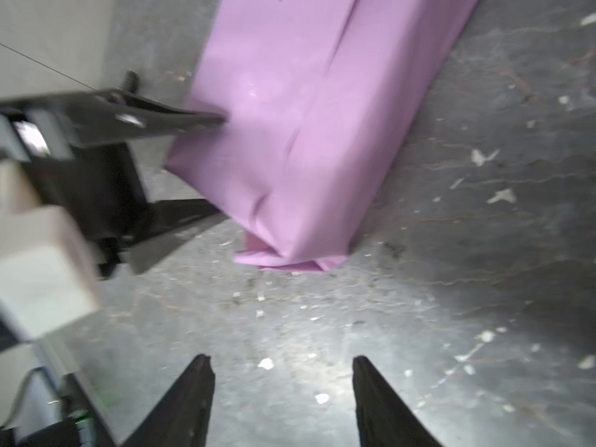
Query: In the end effector's frame, what displacement reaches the lilac paper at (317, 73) in meters?
Result: Right 0.019 metres, up 0.094 metres, forward 0.078 metres.
